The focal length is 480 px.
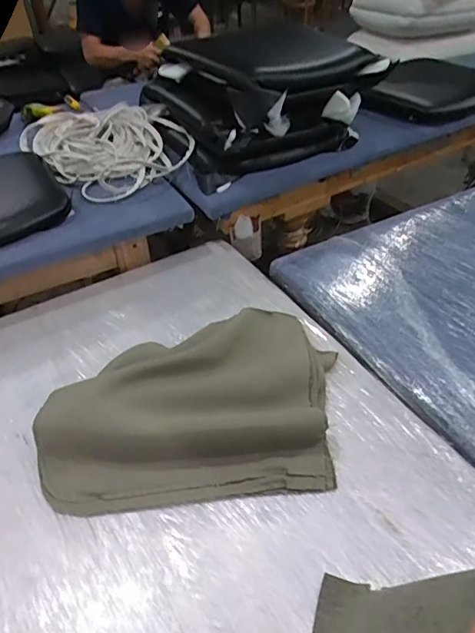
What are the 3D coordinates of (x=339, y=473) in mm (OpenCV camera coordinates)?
(163, 252, 761)

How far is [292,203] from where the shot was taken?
1.37 meters

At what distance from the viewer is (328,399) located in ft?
2.83

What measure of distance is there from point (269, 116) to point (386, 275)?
474 mm

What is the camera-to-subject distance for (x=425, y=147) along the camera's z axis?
1.49 m

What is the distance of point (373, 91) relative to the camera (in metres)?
1.41

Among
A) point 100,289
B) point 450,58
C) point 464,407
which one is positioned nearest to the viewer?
point 464,407

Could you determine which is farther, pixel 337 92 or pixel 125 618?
pixel 337 92

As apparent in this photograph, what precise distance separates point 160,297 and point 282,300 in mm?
283

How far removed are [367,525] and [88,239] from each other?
33.89 inches

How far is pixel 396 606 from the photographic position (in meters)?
0.53

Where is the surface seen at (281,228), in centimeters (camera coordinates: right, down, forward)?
(13.5, -26.9, 145.5)

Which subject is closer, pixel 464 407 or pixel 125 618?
pixel 125 618

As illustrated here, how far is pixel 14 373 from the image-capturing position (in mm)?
957

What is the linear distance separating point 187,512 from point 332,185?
0.99 meters

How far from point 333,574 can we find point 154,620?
0.816 feet

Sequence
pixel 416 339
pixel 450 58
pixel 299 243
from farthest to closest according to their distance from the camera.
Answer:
1. pixel 450 58
2. pixel 299 243
3. pixel 416 339

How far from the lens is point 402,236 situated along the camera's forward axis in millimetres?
1230

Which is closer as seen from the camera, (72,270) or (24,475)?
(24,475)

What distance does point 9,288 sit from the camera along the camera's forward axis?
1.11 m

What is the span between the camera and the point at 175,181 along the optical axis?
4.161 feet

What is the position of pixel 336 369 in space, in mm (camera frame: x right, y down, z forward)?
(191, 102, 920)

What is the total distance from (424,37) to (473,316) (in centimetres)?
126.6
